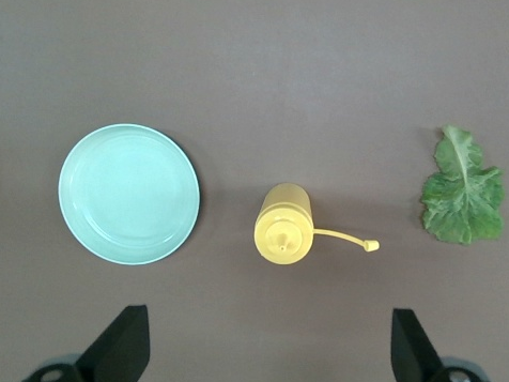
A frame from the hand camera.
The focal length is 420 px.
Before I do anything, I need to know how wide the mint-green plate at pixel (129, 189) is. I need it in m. Maybe 0.197 m.
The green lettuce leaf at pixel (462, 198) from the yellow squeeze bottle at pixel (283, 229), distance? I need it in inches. Looks like 11.1 in.
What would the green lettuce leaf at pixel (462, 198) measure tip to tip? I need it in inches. Approximately 6.2 in.
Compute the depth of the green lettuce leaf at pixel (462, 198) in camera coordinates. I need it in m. I'd say 0.571 m.
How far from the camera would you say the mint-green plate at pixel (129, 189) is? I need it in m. Estimated at 0.590 m.
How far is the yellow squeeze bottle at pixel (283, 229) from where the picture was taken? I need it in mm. I'd estimate 423 mm.
